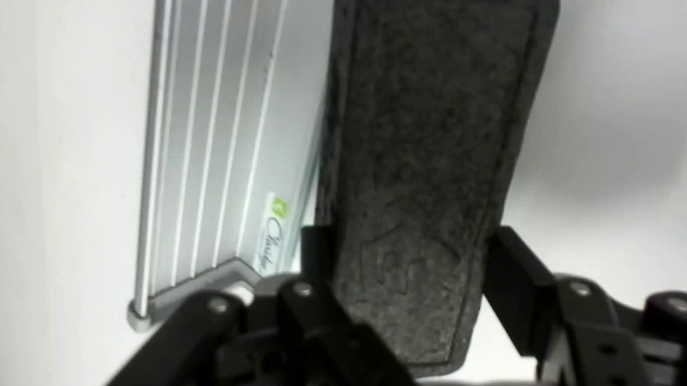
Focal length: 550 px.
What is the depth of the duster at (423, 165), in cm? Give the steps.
True size ≈ 5.0 cm
Endpoints: (321, 152), (512, 177)
Apparent size = √((512 - 321)² + (177 - 152)²) = 193 px
Depth = focal length × true size / apparent size = 550 × 5.0 / 193 = 14.2 cm
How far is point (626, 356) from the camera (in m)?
0.094
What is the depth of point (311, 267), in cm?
13.9
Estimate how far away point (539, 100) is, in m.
0.179
